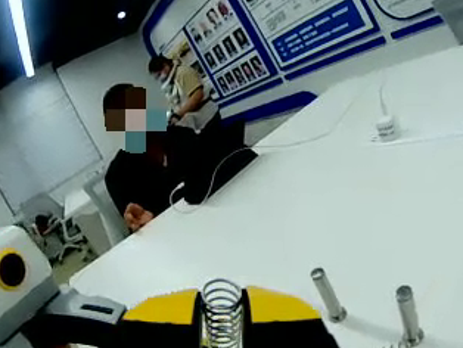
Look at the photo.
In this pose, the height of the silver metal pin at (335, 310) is 2.1 inches.
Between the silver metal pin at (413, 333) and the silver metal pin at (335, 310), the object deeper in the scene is the silver metal pin at (335, 310).
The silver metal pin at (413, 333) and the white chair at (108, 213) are 54.7 inches apart.
